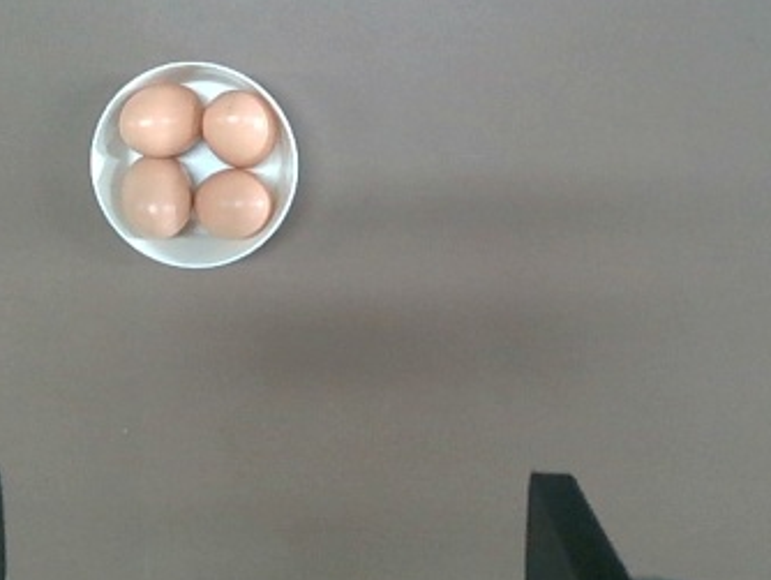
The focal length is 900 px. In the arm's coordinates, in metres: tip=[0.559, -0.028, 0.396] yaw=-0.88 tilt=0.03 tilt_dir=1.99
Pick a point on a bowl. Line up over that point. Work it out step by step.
Bowl: at (197, 259)
Going straight down, the gripper lands at: (327, 194)
Error right in the image: about -0.076 m
Error up in the image: about -0.033 m
Image right, in the arm's axes = (cos(yaw), sin(yaw)) = (cos(-0.88), sin(-0.88)) = (0.637, -0.771)
Image up, in the arm's axes = (-sin(yaw), cos(yaw)) = (0.771, 0.637)
Move = error right * image right + error up * image up = -0.076 * (0.637, -0.771) + (-0.033) * (0.771, 0.637) = (-0.074, 0.038) m
Target = tip + move = (0.559, -0.028) + (-0.074, 0.038) = (0.485, 0.010) m
Length of the move = sqrt((-0.074)^2 + 0.038^2) = 0.083 m
Lined up before the move (within 0.02 m)? 0.083 >= 0.02, so no
